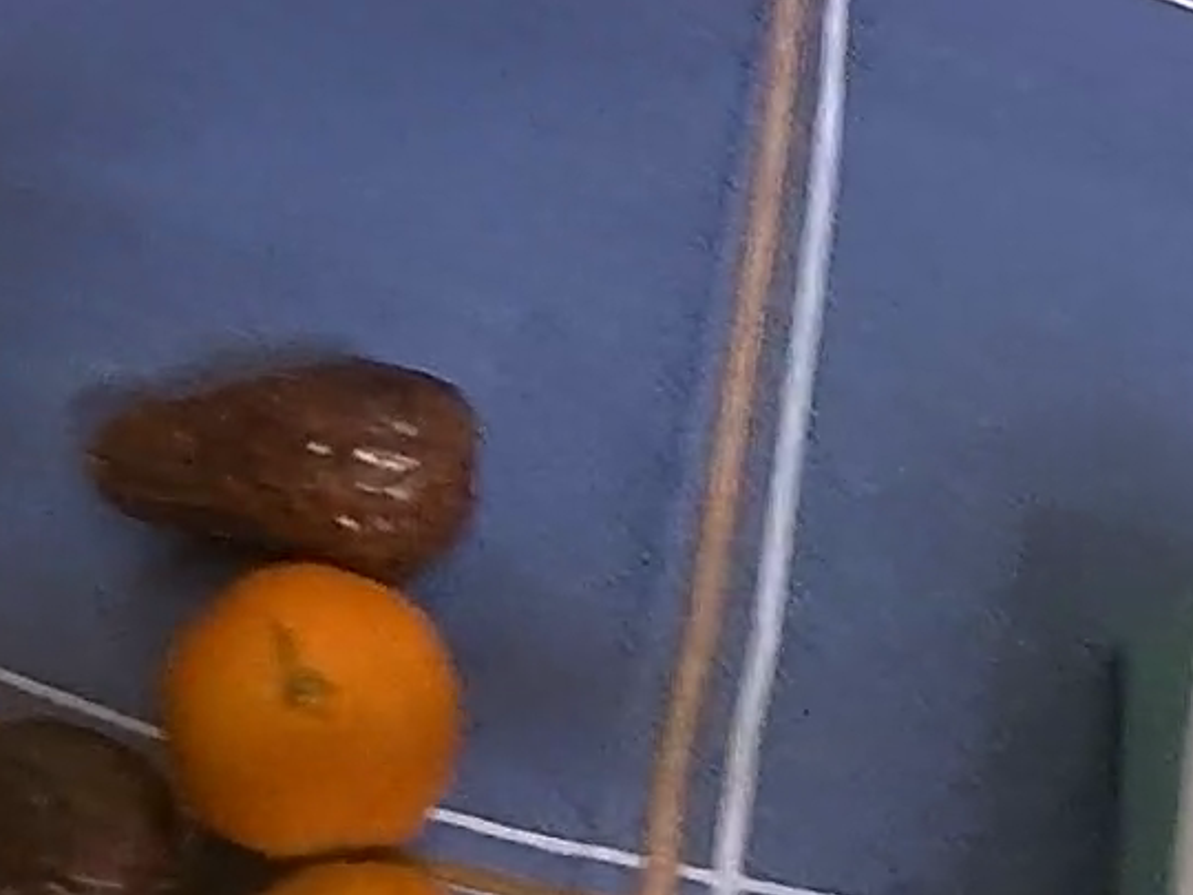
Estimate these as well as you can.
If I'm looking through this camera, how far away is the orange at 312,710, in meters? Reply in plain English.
The z-distance from the camera to the orange at 312,710 is 0.163 m.
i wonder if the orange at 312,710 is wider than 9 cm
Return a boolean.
False
